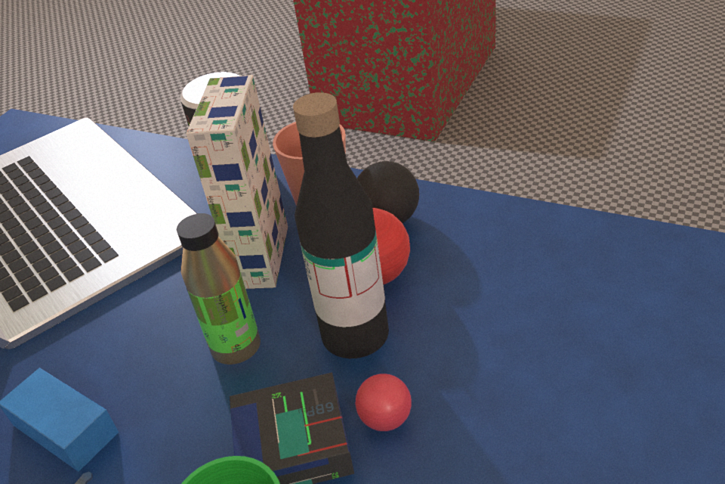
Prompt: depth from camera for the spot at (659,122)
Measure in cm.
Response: around 203.3cm

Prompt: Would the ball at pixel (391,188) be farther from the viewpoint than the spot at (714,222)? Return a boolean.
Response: false

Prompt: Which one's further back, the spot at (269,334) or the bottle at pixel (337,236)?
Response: the spot at (269,334)

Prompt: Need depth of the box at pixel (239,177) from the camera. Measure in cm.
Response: around 62.9cm

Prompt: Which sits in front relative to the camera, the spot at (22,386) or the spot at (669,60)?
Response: the spot at (22,386)

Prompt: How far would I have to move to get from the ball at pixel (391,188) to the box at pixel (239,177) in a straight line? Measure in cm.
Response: around 15.8cm

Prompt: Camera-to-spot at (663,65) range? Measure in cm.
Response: around 225.7cm

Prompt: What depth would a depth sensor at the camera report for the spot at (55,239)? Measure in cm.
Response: around 79.0cm

